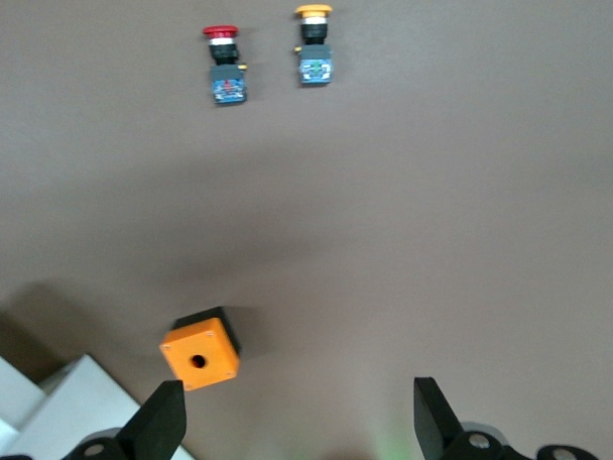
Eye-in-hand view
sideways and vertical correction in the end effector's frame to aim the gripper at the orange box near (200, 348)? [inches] 5.7 in left / 4.4 in down
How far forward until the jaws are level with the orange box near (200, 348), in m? 0.322 m
